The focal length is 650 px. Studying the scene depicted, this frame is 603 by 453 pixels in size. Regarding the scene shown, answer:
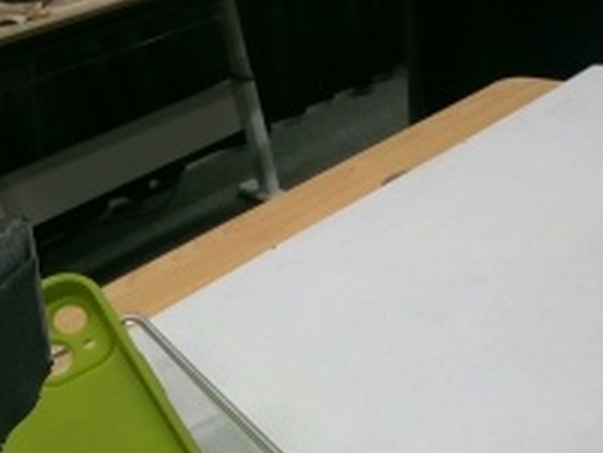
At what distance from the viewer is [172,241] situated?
5.940ft

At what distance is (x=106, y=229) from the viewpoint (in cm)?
197.0

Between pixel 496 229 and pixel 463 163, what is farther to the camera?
pixel 463 163

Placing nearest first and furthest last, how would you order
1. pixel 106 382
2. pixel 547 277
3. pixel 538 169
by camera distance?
pixel 106 382 → pixel 547 277 → pixel 538 169

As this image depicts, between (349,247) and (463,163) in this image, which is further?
(463,163)

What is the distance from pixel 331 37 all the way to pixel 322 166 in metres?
0.681

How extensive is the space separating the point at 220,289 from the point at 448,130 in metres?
0.307

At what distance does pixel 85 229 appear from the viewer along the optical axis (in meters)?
1.995

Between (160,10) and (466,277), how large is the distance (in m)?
0.930

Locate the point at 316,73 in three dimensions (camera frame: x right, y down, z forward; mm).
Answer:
(57, -574, 2508)

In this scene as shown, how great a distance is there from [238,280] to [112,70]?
159.1 centimetres

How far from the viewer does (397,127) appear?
2.231 m

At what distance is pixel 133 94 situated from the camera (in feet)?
6.275

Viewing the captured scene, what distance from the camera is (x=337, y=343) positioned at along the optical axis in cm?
34.4

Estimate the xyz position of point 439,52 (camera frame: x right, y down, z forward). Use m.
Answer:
(0.306, -0.384, 1.476)

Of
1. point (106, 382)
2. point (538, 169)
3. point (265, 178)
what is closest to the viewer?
point (106, 382)

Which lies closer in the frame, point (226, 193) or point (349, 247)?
point (349, 247)

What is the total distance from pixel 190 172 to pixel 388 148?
1691mm

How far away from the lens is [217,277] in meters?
0.456

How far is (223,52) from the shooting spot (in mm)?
2072

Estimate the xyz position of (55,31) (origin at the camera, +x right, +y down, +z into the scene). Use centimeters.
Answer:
(-38.6, -30.5, 104.4)

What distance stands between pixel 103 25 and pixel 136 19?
59 mm

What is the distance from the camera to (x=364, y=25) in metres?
2.574
